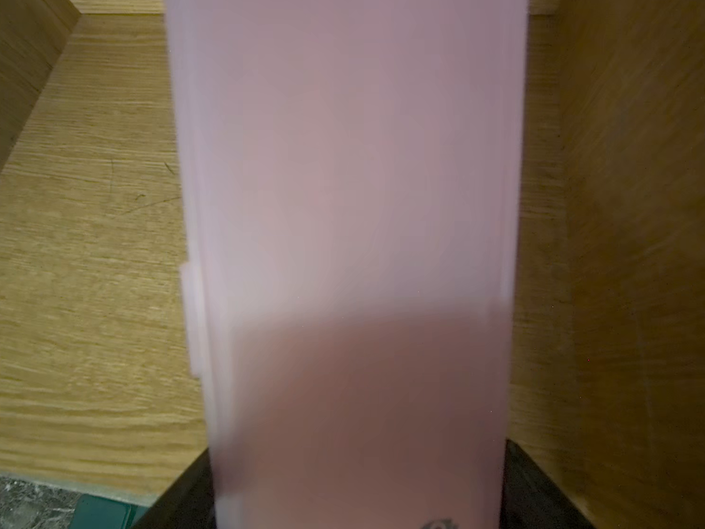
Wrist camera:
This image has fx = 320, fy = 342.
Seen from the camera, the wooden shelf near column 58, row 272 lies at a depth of 0.17 meters.
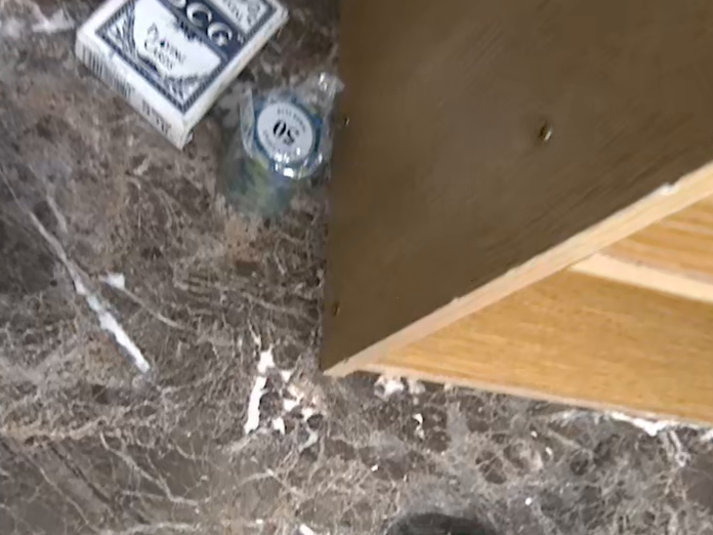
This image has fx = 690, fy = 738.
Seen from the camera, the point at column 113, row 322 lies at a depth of 0.31 meters.
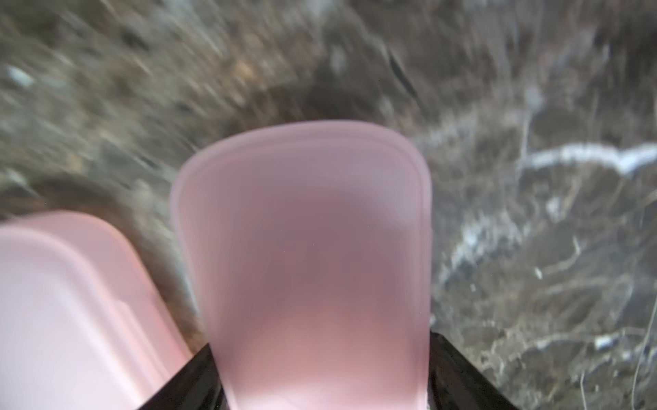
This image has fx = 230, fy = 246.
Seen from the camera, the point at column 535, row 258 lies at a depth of 0.09 meters.
